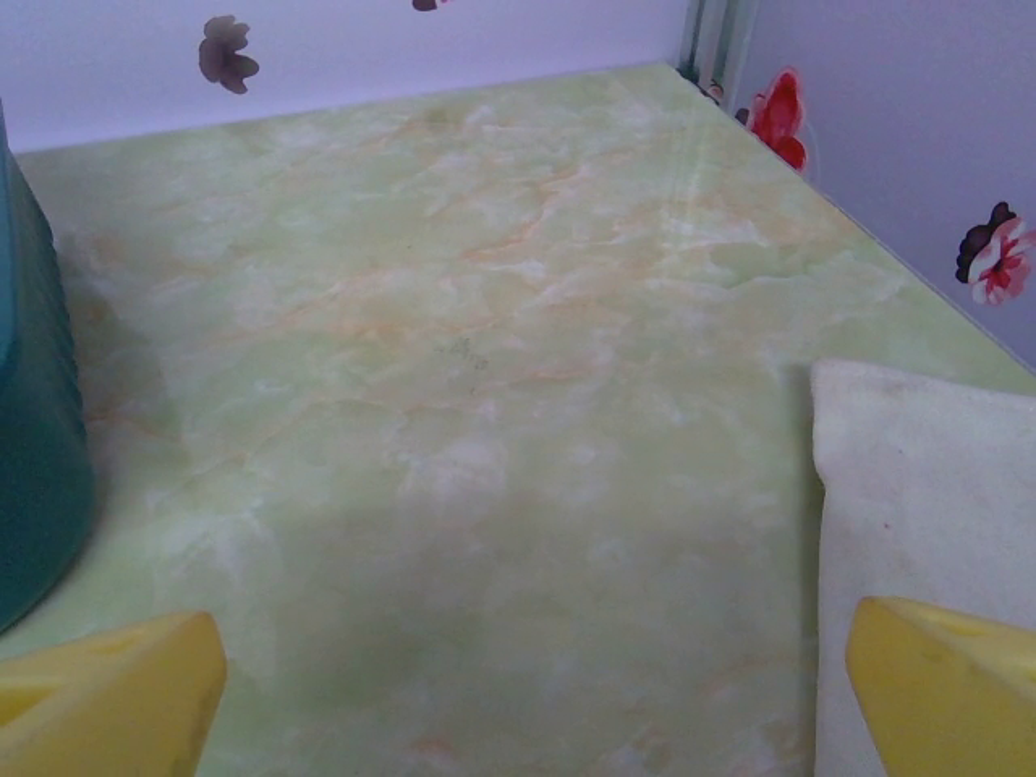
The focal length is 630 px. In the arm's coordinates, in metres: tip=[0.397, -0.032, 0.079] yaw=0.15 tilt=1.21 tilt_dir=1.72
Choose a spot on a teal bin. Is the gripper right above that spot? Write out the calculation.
Teal bin: pixel (44, 465)
Going straight down, the gripper lands at: (538, 760)
Gap right in the image: about -0.120 m
Gap up in the image: about 0.057 m
Image right, in the arm's axes = (cos(yaw), sin(yaw)) = (cos(0.15), sin(0.15)) = (0.989, 0.149)
Image up, in the arm's axes = (-sin(yaw), cos(yaw)) = (-0.149, 0.989)
Move = gap right * image right + gap up * image up = -0.120 * (0.989, 0.149) + 0.057 * (-0.149, 0.989) = (-0.127, 0.038) m
Target = tip + move = (0.397, -0.032) + (-0.127, 0.038) = (0.270, 0.006) m
Distance to move = sqrt((-0.127)^2 + 0.038^2) = 0.133 m
Lined up (within 0.02 m)? 0.133 >= 0.02, so no
